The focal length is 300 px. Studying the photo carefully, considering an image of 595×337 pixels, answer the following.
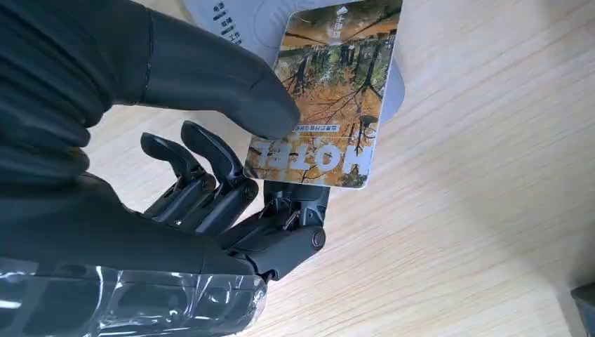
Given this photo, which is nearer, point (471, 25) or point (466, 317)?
point (471, 25)

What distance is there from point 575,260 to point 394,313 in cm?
14.0

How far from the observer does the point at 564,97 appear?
7.41 inches

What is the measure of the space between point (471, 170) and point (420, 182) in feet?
0.112

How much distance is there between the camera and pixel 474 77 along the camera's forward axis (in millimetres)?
187

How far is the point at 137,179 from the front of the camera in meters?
0.213

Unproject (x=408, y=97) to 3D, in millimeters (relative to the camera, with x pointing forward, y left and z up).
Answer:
(196, -71, 48)

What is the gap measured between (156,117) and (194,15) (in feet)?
0.224

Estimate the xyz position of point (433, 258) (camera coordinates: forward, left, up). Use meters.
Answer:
(0.230, -0.103, -0.067)

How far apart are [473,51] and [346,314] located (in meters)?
0.212

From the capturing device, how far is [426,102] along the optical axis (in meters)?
0.196

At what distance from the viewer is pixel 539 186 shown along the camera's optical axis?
8.19 inches

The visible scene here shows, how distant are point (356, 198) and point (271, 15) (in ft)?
0.424

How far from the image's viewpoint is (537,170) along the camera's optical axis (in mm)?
204

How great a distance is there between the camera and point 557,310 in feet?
0.797

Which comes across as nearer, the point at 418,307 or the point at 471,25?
the point at 471,25

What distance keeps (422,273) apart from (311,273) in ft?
0.283

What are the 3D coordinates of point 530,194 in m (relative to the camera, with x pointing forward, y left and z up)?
(0.210, -0.163, -0.017)

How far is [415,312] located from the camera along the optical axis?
0.807 feet

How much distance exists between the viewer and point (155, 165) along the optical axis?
0.681 feet
